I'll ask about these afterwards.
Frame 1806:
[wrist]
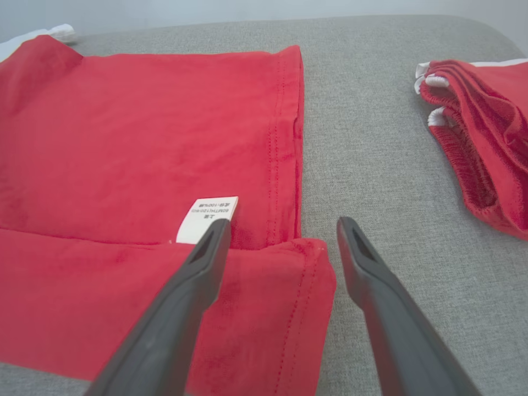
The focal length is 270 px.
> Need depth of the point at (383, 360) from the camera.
0.061 m
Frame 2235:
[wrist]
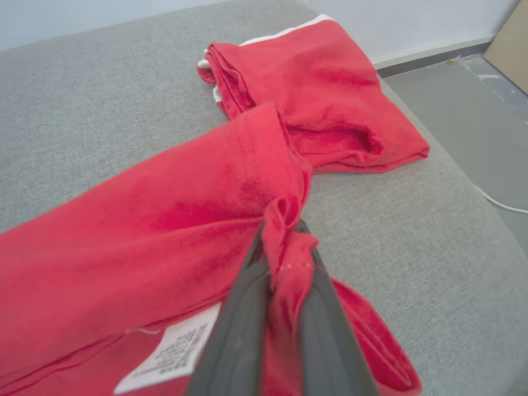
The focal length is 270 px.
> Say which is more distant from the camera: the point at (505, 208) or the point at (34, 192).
the point at (505, 208)
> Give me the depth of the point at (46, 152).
0.221 m
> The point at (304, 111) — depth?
0.194 m
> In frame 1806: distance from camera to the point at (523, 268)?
0.139 m
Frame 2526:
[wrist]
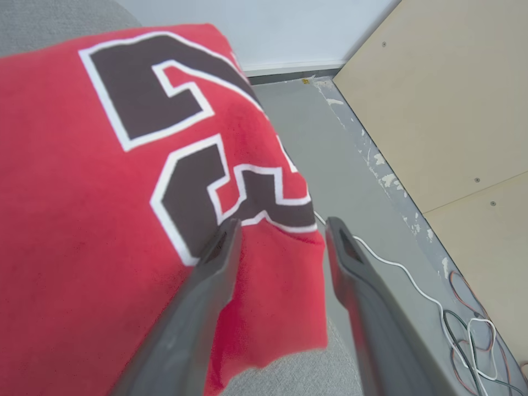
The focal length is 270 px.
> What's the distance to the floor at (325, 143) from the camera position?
0.889 m
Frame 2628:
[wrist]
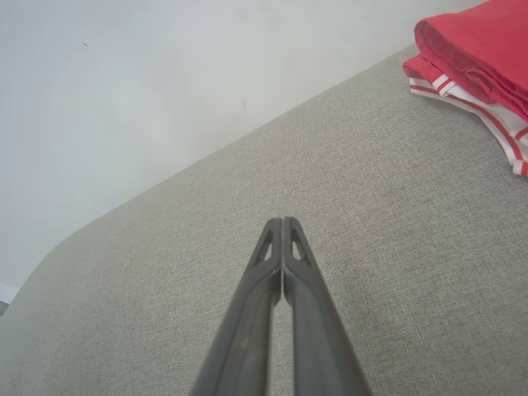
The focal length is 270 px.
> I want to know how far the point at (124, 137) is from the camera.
0.663 m
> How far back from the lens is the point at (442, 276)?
0.144 m
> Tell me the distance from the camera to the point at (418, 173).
0.199 m
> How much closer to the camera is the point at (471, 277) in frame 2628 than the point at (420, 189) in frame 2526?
0.811 m
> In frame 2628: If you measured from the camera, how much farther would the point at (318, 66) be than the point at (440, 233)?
0.392 m
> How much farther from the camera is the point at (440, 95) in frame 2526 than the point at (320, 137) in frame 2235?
0.613 m
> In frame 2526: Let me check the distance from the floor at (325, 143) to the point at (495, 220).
0.607 m
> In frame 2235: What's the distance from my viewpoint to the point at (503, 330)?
0.161 m
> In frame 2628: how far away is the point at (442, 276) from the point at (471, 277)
0.014 m
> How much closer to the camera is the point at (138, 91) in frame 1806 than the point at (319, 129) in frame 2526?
0.667 m
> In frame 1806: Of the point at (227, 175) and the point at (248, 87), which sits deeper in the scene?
the point at (248, 87)
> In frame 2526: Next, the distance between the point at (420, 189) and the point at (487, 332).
0.568 m
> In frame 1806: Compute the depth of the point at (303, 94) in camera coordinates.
0.226 m
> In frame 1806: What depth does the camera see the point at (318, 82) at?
0.234 m
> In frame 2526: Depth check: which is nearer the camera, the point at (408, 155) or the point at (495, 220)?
the point at (495, 220)
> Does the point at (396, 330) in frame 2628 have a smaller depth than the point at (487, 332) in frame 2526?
yes
